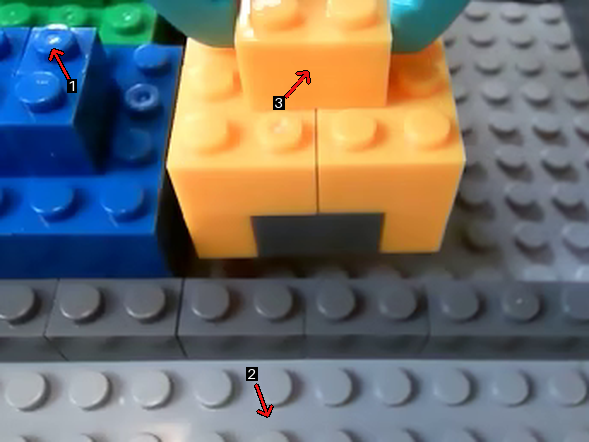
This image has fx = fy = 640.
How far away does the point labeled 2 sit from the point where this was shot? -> Estimated at 8.5 cm.
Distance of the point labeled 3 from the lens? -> Depth: 7.1 cm.
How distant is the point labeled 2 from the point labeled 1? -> About 5.1 cm apart.
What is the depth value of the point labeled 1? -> 7.5 cm.
